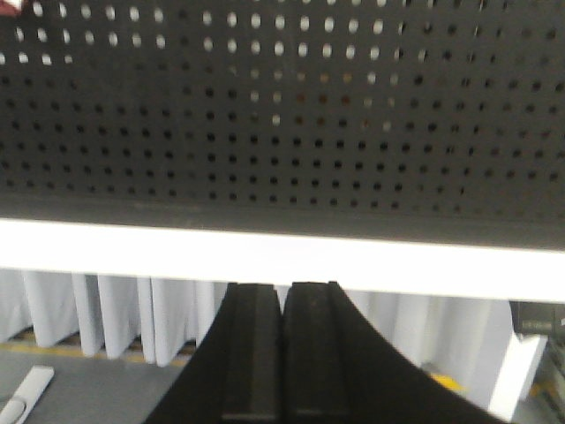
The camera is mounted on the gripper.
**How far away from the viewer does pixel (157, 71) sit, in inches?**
approx. 12.0 in

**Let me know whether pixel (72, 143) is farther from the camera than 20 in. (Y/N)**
N

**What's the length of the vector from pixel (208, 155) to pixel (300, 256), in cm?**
approx. 10.8 cm

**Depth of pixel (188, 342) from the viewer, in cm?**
approx. 138.1 cm

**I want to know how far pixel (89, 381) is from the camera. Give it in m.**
approx. 1.282 m

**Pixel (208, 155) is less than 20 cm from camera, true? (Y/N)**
N

